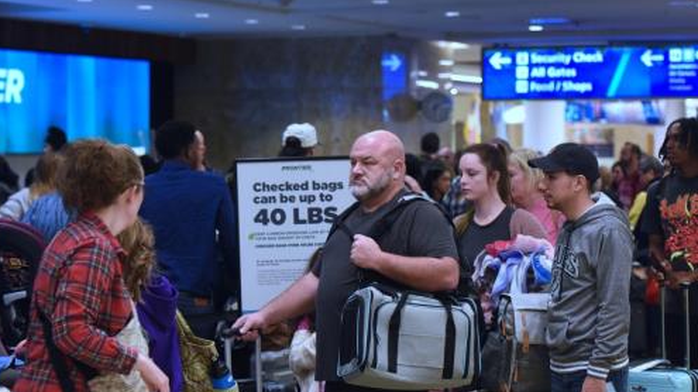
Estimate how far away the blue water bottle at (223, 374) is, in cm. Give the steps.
Endpoints: (220, 358), (220, 390)
Real size ~ 11.0 cm
Size in the image = 390 - 358 = 32 px
Focal length ~ 2270 px
Depth = focal length * real size / size in the image = 2270 * 11.0 / 32 = 780.3 cm
